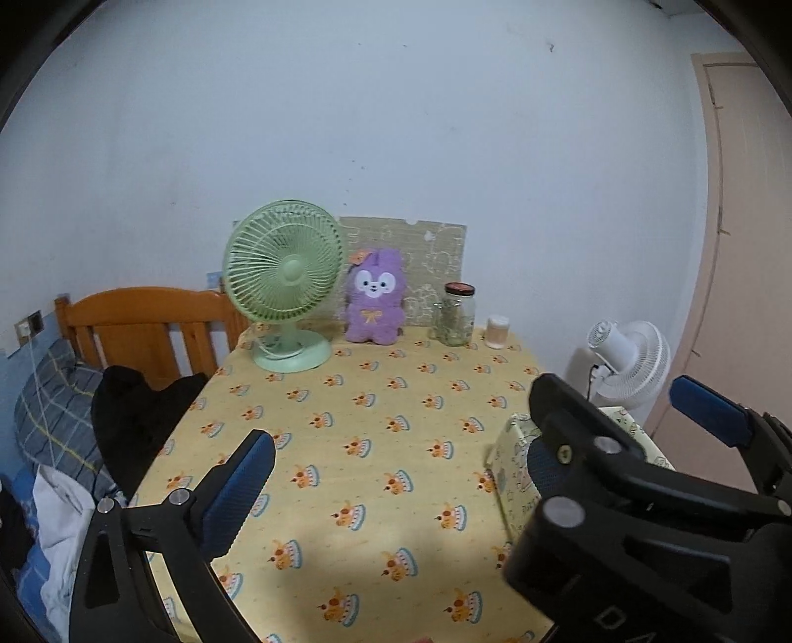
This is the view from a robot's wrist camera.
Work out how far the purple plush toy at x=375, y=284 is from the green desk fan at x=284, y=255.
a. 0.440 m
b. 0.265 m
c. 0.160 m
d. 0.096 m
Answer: b
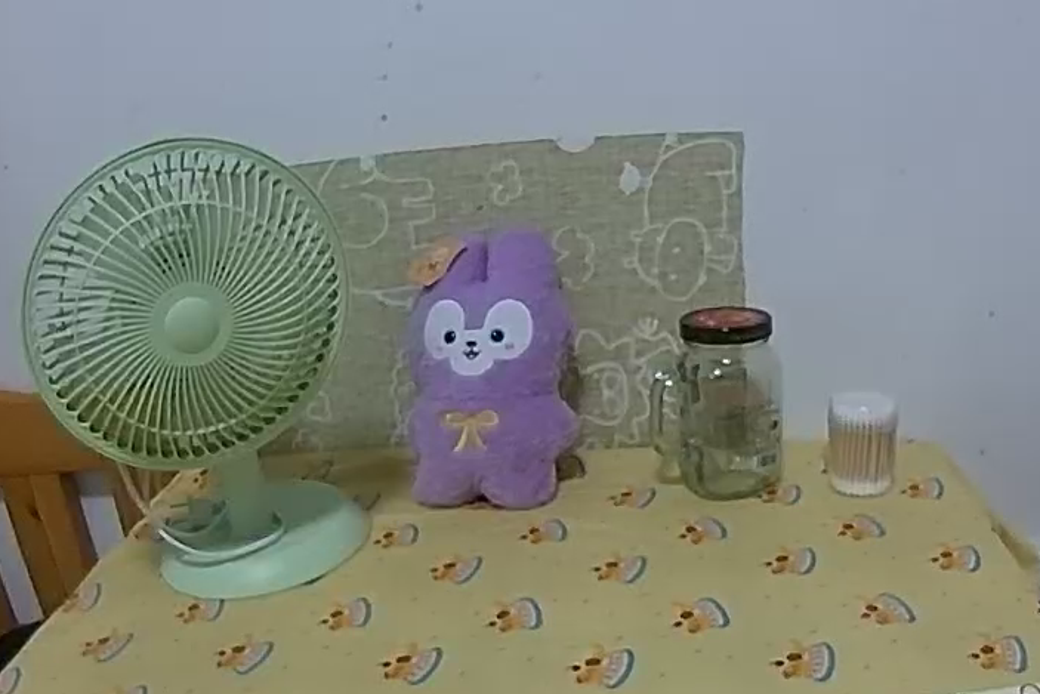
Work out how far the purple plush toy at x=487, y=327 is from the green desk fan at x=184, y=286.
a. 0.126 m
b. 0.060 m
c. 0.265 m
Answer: c
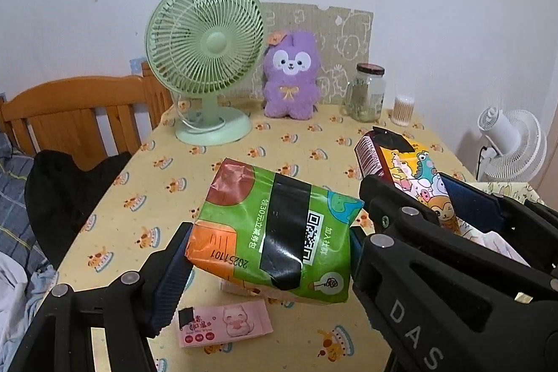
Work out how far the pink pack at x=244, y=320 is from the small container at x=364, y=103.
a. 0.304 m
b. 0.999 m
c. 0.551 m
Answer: c
